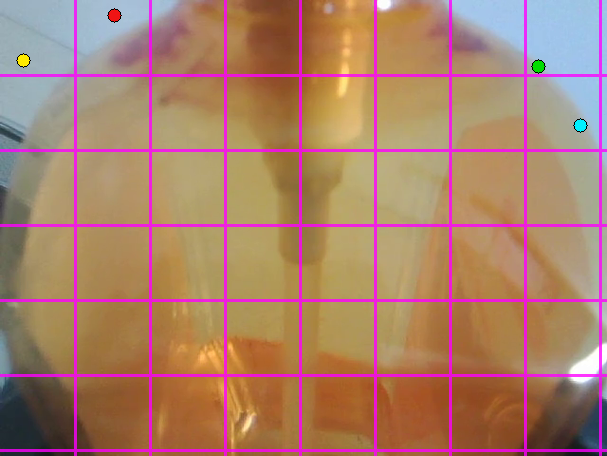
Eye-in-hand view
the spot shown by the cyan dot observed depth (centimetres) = 35.5
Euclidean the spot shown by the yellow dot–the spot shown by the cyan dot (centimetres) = 42.8
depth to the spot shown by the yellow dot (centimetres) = 36.4
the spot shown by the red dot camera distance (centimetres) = 38.5
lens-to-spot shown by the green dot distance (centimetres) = 33.6
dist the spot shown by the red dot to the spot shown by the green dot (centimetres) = 33.0
